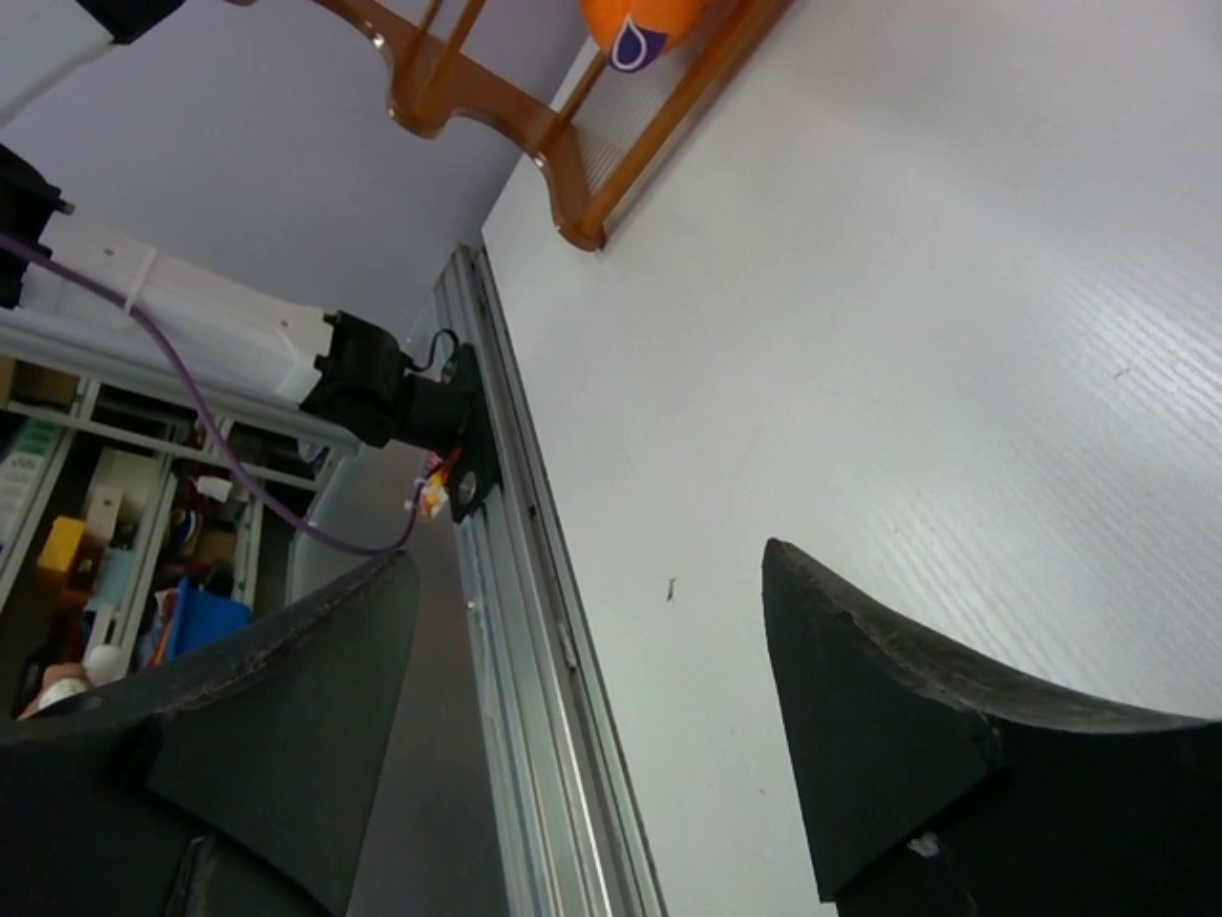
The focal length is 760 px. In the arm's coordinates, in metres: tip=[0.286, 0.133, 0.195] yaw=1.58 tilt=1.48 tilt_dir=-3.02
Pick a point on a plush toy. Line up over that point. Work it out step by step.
Plush toy: at (634, 33)
Going straight down, the gripper lands at: (1026, 700)
Error right in the image ≈ -0.076 m
Error up in the image ≈ 0.400 m
Image right, in the arm's axes = (cos(yaw), sin(yaw)) = (cos(1.58), sin(1.58)) = (-0.009, 1.000)
Image up, in the arm's axes = (-sin(yaw), cos(yaw)) = (-1.000, -0.009)
Move = error right × image right + error up × image up = -0.076 × (-0.009, 1.000) + 0.400 × (-1.000, -0.009) = (-0.399, -0.080) m
Goal = tip + move = (0.286, 0.133) + (-0.399, -0.080) = (-0.113, 0.053) m
Distance to move = √((-0.399)² + (-0.080)²) = 0.407 m
Already lined up (within 0.02 m)? 0.407 ≥ 0.02, so no
